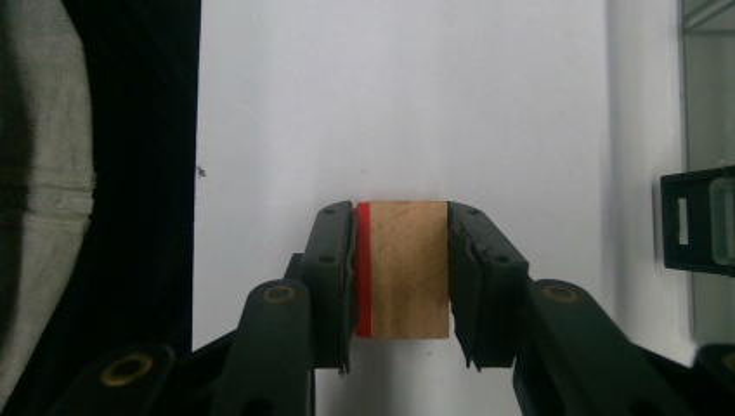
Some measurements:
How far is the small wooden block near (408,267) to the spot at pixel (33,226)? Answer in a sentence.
The distance is about 17.4 cm.
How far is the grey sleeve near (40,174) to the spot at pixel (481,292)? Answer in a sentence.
The distance is about 19.4 cm.
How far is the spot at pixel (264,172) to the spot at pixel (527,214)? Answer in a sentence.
The distance is about 8.0 cm.
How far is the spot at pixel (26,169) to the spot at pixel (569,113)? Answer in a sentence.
The distance is about 21.7 cm.
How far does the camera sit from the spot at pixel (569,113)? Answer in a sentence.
The spot at pixel (569,113) sits about 11.4 cm away.
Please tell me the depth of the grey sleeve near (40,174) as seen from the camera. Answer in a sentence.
I'd estimate 16.6 cm.
